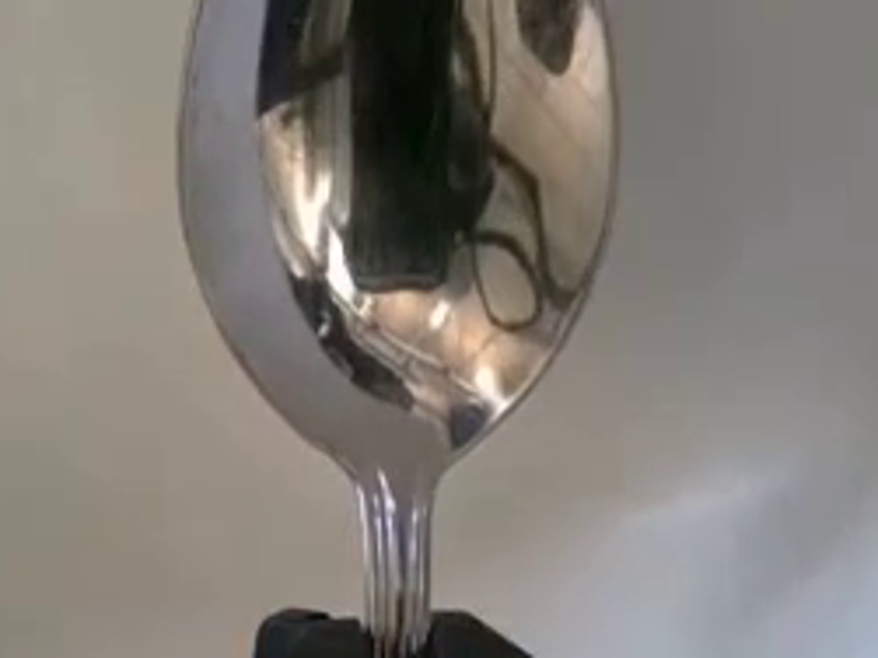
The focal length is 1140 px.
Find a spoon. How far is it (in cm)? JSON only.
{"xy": [400, 64], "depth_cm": 9.1}
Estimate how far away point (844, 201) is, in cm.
11.9
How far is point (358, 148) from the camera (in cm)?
9.2
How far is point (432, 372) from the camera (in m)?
0.10
